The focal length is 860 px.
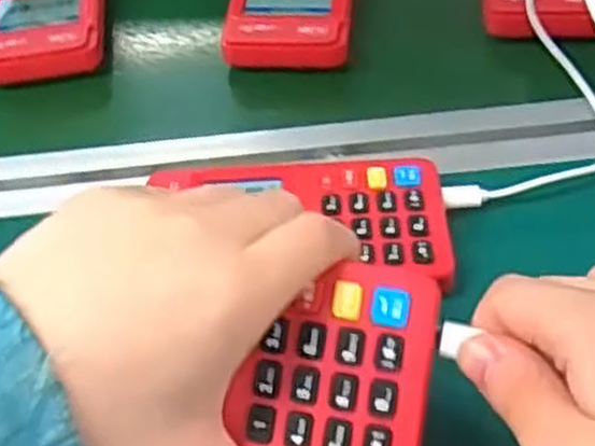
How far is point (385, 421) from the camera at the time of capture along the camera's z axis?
0.269 metres

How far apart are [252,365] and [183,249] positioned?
0.162 feet

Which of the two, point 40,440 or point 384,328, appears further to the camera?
point 384,328

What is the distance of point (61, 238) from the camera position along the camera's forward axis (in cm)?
25.7

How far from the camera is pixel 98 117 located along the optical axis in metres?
0.526

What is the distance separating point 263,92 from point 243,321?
0.856 ft

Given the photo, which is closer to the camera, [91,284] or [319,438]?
[91,284]

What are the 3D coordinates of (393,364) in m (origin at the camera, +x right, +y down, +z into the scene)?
(0.030, 0.044, 0.271)

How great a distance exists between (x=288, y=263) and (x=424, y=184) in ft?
0.481

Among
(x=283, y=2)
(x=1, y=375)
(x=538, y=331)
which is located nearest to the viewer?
(x=1, y=375)

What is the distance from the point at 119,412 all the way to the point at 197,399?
2.4cm

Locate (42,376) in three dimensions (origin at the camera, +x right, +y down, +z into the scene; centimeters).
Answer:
(-6.8, 4.1, 22.9)

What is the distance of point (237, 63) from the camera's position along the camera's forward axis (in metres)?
0.478

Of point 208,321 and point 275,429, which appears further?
point 275,429

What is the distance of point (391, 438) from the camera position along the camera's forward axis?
268 mm

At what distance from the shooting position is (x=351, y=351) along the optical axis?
0.273m

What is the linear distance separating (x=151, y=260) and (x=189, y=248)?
12 millimetres

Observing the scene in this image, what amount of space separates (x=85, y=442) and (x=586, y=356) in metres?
0.138

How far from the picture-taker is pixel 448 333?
27.6 cm

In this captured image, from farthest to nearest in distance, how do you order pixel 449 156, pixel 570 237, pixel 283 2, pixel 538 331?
pixel 283 2 → pixel 449 156 → pixel 570 237 → pixel 538 331

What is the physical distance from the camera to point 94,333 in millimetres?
238

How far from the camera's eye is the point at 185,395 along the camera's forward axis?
249 millimetres

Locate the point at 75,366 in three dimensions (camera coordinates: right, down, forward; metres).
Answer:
(-0.060, 0.039, 0.233)
